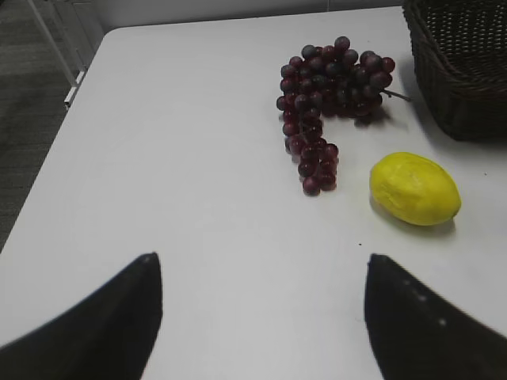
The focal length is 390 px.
Question: With y growing downward, would a filter keeping objects whose y is greater than the y of the yellow lemon keep the grape seen at (329, 98)?
Answer: No

Question: Should a stitched panorama frame go on the left or right edge to reveal more space on the yellow lemon's side of the gripper?
Answer: Right

Question: Sweeping the yellow lemon farther from the grape seen at (329, 98): fingers go on which side of the yellow lemon, right or left, in the camera view?
Answer: Left

Question: Looking from the bottom of the picture upward, is the yellow lemon seen later than the grape seen at (329, 98)?
Answer: No

